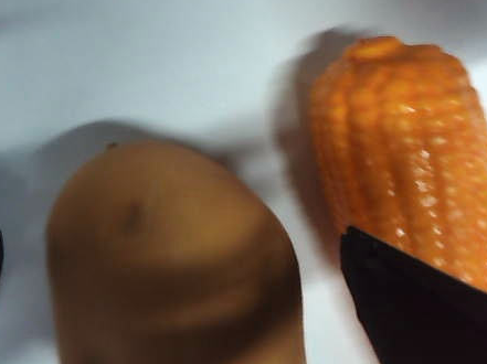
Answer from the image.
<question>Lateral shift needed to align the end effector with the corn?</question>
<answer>right: 6.8 centimeters</answer>
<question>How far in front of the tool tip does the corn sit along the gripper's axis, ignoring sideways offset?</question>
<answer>1.9 centimeters</answer>
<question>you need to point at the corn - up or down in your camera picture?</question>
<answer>up</answer>
